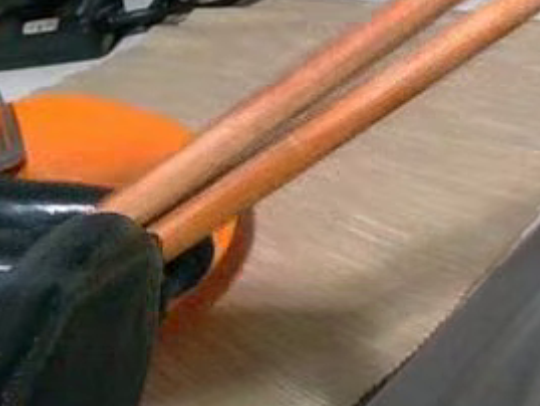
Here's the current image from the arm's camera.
closer one? the spot at pixel (81,260) / the spot at pixel (267,230)
the spot at pixel (81,260)
How far from the camera would you say the spot at pixel (53,214) is?
0.126 metres
Estimate the real-world distance between the spot at pixel (53,214) and the spot at pixel (229,368).
0.133 metres
Tell me if the spot at pixel (288,388) is nearer to the camera than 0.099 metres. Reply YES or NO.
NO
Which is more close to camera, the spot at pixel (229,368) or the spot at pixel (342,91)?
the spot at pixel (342,91)
Tell me how far into the scene the spot at pixel (456,220) sits, measured from the camera.
0.282 metres
